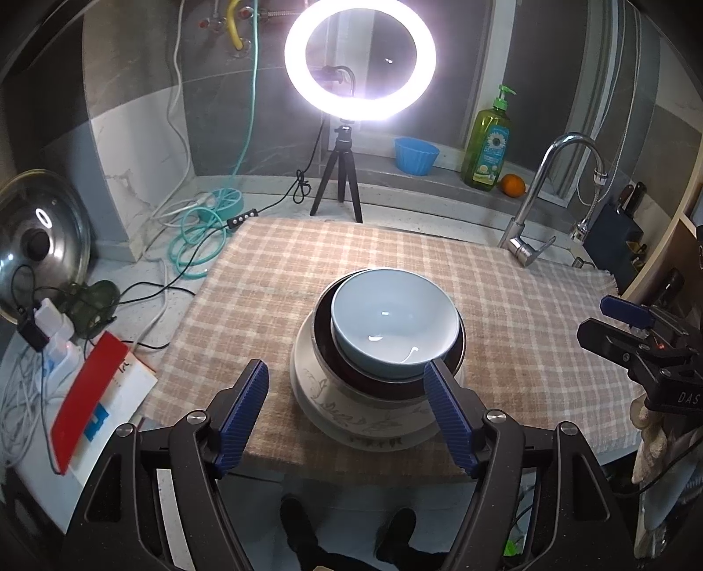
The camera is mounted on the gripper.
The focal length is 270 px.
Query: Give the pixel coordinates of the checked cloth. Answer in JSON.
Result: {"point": [264, 272]}
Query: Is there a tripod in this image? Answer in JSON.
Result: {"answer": true}
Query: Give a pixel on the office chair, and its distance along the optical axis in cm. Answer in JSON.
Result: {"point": null, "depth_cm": null}
